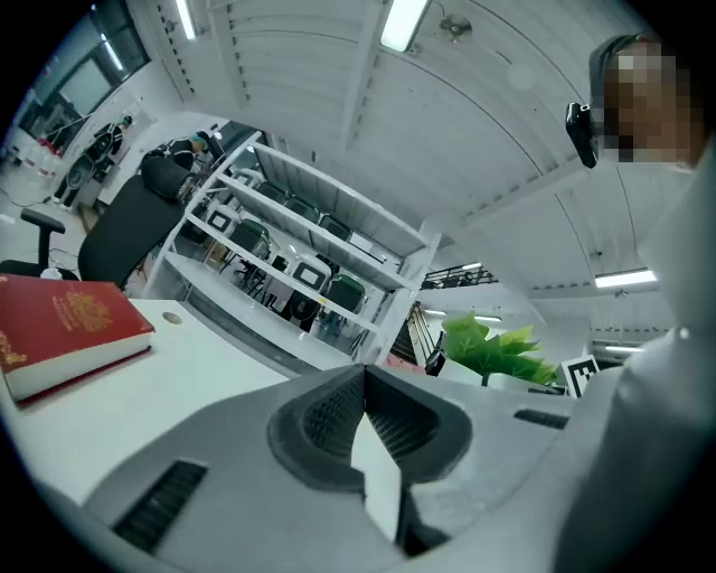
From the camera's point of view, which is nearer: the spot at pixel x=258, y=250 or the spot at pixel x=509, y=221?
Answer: spot at pixel x=258, y=250
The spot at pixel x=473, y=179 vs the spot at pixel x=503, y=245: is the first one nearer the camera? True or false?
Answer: true
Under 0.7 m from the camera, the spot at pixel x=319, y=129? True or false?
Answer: false
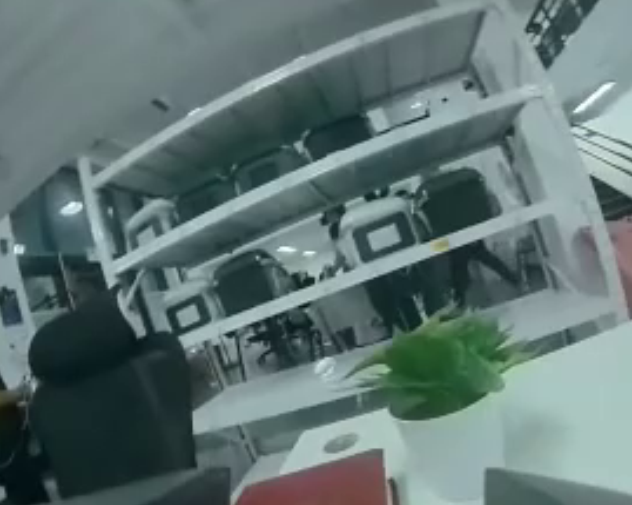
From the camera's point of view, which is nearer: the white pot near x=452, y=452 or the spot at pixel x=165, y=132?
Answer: white pot near x=452, y=452
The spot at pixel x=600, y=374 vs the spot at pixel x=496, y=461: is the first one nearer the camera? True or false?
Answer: false
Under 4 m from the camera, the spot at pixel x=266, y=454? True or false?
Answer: true
